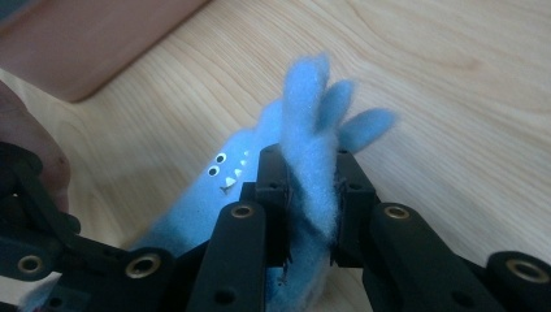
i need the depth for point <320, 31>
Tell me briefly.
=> That's 19.6 centimetres.
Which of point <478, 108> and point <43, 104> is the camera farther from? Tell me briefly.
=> I think point <43, 104>.
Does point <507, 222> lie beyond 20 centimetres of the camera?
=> no
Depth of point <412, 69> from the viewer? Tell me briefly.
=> The depth is 16.3 centimetres.
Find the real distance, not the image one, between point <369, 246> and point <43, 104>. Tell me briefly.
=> ~30.6 centimetres
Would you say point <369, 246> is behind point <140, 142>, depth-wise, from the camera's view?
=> no
